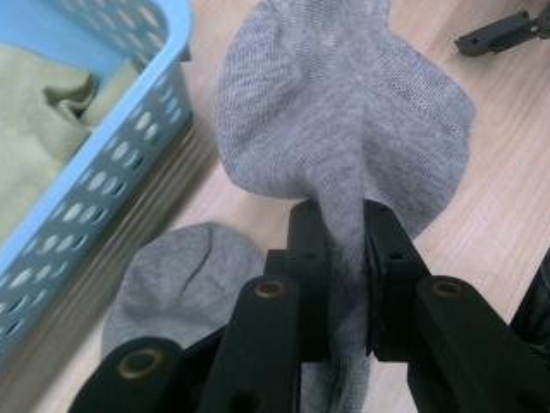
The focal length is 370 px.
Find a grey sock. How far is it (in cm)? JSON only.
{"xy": [189, 271], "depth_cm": 19.5}
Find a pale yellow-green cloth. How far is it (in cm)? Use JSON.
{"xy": [14, 98], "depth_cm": 18.4}
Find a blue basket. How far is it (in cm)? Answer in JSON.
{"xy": [91, 33], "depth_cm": 19.5}
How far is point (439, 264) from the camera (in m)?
0.225
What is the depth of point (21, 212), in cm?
17.2
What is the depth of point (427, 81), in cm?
12.8
